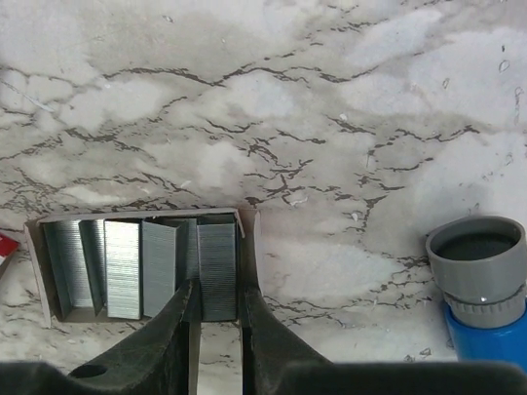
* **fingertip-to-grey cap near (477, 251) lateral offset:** 0.083 meters right.
